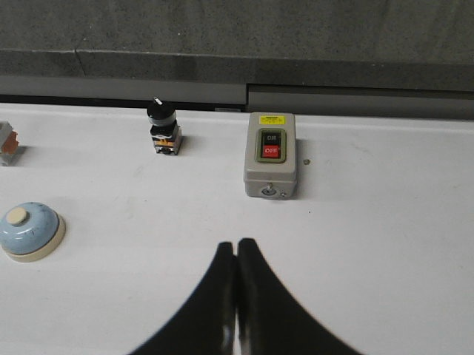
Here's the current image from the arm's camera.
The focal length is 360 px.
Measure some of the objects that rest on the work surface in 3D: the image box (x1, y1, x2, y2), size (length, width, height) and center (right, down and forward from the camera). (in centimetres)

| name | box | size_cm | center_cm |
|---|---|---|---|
| gray power switch box | [244, 112, 297, 200] | [9.5, 5.6, 5.3] | [4.0, -2.5, 43.8] |

